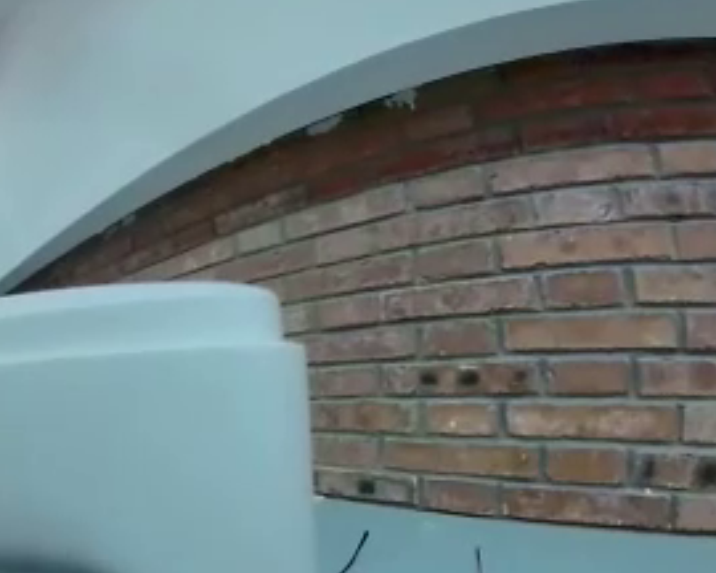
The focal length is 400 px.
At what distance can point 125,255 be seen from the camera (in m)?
0.995

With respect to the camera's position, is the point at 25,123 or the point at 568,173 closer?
the point at 568,173

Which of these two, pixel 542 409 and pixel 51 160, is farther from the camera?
pixel 51 160

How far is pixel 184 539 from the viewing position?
0.159ft

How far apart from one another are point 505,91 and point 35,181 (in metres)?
1.331

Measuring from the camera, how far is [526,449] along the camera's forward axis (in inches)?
20.43

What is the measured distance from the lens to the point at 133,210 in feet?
3.075

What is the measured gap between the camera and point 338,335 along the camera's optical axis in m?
0.681

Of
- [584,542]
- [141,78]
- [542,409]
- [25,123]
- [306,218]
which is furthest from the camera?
[25,123]

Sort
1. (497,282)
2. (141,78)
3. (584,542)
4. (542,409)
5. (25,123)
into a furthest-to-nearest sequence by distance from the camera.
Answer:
1. (25,123)
2. (141,78)
3. (497,282)
4. (542,409)
5. (584,542)

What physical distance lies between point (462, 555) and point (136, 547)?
0.475m

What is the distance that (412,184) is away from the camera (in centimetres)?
67.6

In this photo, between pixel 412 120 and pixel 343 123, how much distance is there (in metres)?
0.128

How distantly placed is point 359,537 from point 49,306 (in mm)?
517

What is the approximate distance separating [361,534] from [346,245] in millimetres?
464

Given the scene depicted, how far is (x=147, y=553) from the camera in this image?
0.046 m

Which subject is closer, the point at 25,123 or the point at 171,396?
the point at 171,396

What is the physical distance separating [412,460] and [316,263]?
372mm

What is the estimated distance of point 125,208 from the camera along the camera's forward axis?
3.012 feet

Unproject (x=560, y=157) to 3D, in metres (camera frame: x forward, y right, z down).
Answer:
(0.584, 0.288, -0.192)

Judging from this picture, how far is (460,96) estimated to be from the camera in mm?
665

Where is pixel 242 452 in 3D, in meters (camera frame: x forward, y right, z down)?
(0.055, -0.017, 0.025)

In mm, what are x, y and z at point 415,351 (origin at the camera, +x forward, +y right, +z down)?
(620, 89, 97)
